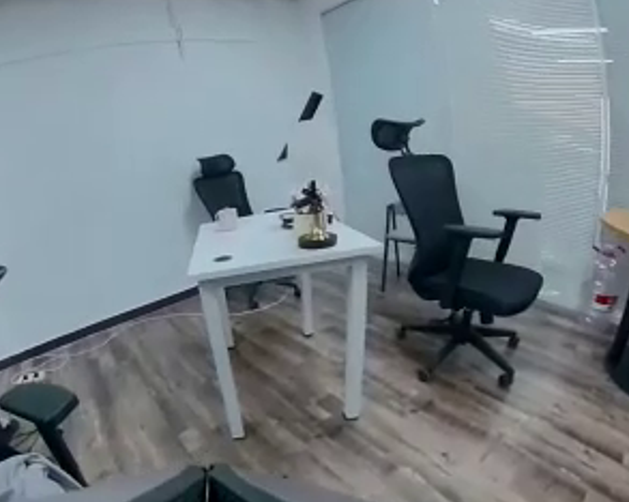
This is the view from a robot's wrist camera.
1. Quick sanity check: the spot at [415, 462] more than 0.7 m out from the camera? Format: JSON
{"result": true}
2. Find the white table and give the pixel. Format: JSON
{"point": [280, 247]}
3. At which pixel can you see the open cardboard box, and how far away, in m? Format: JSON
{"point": null, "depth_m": null}
4. Find the depth of the spot at [320, 340]. Give it in m. Format: JSON
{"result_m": 1.94}
